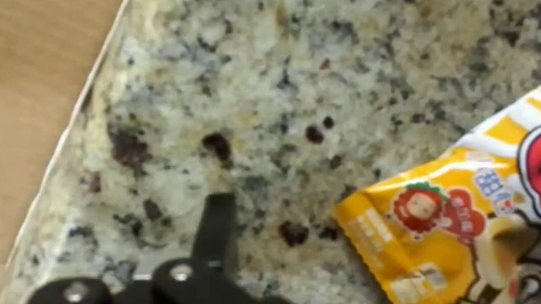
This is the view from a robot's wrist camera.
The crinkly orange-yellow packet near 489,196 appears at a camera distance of 0.172 m.
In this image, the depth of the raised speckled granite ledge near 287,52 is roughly 0.166 m.
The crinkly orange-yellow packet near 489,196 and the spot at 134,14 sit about 0.113 m from each other.
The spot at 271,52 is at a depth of 0.165 m.
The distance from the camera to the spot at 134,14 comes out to 0.159 m.
